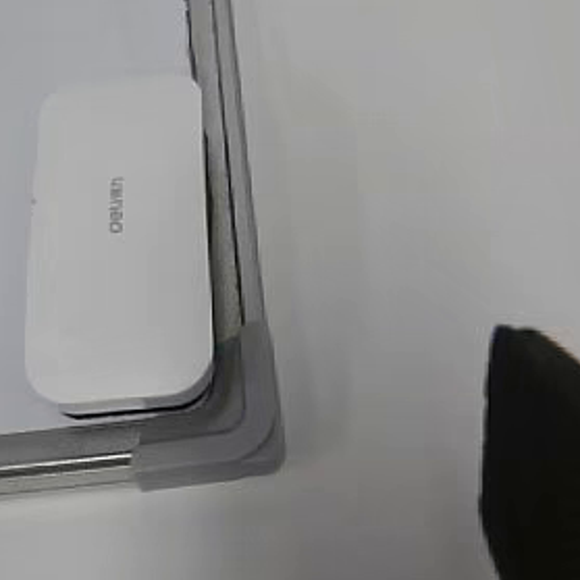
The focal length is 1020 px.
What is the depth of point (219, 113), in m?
0.400
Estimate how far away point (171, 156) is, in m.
0.364
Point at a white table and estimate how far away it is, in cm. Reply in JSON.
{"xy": [537, 40], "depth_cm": 41.7}
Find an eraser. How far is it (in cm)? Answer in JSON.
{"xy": [117, 246], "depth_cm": 34.4}
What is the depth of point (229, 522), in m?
0.318
